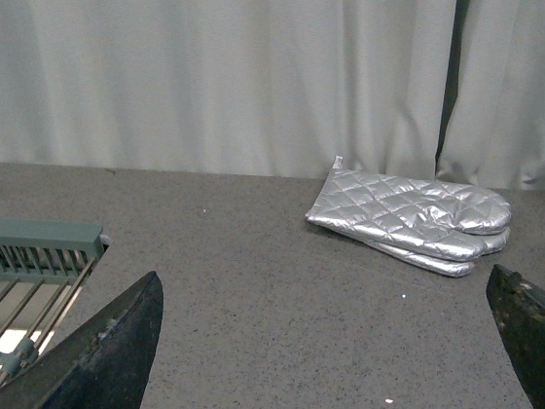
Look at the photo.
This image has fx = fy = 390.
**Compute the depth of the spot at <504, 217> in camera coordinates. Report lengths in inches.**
Approximately 19.7 inches.

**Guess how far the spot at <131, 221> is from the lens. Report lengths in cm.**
Close to 55.3 centimeters.

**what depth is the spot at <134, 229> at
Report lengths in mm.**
Its depth is about 539 millimeters.

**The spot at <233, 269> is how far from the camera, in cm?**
Estimated at 47.4 centimeters.

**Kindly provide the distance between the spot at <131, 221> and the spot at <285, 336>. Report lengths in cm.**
It's about 28.8 centimeters.

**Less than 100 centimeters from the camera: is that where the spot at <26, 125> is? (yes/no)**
yes

